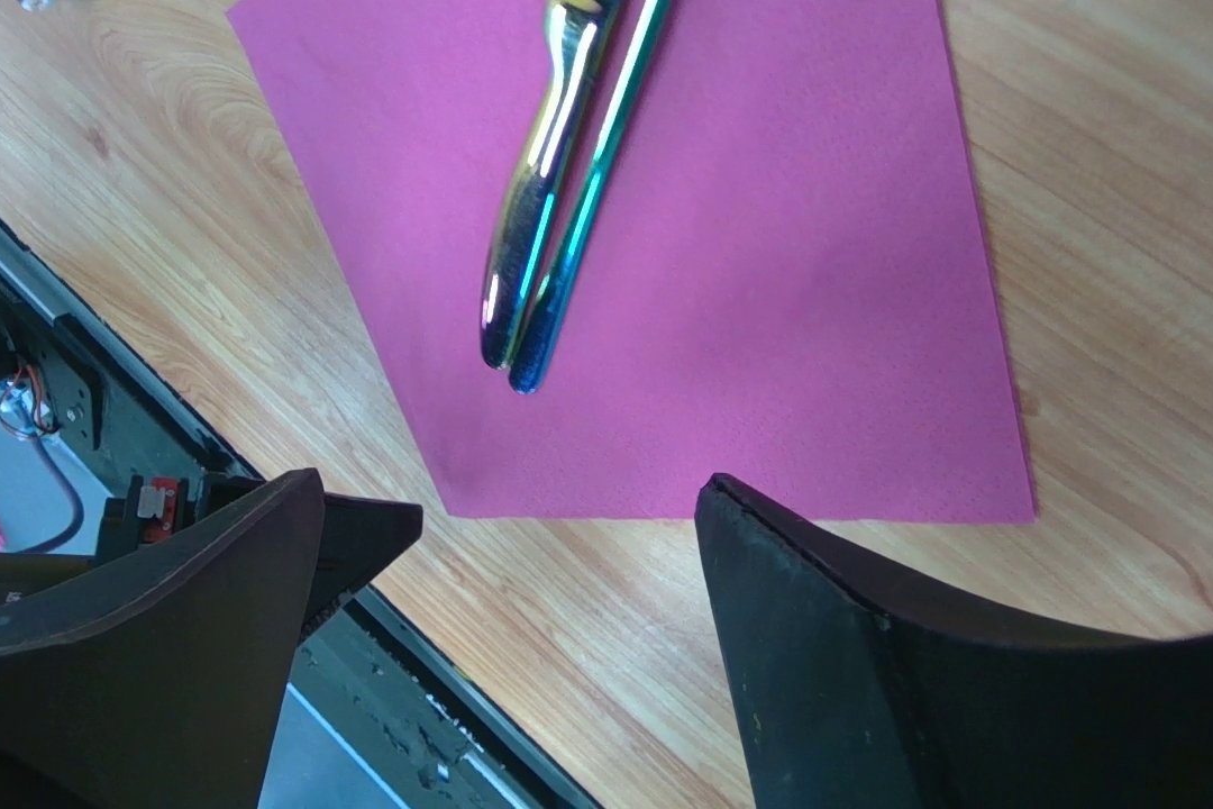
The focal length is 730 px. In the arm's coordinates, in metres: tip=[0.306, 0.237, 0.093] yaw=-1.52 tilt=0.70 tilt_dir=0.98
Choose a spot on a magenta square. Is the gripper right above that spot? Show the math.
Magenta square: at (776, 254)
Where the gripper would land: (663, 351)
Offset right in the image ≈ 0.028 m
Offset up in the image ≈ 0.034 m
Image right, in the arm's axes = (cos(yaw), sin(yaw)) = (cos(-1.52), sin(-1.52)) = (0.051, -0.999)
Image up, in the arm's axes = (-sin(yaw), cos(yaw)) = (0.999, 0.051)
Move = offset right × image right + offset up × image up = 0.028 × (0.051, -0.999) + 0.034 × (0.999, 0.051) = (0.035, -0.026) m
Target = tip + move = (0.306, 0.237) + (0.035, -0.026) = (0.341, 0.211) m
Length of the move = √(0.035² + (-0.026)²) = 0.044 m
Lined up (within 0.02 m)? 0.044 ≥ 0.02, so no
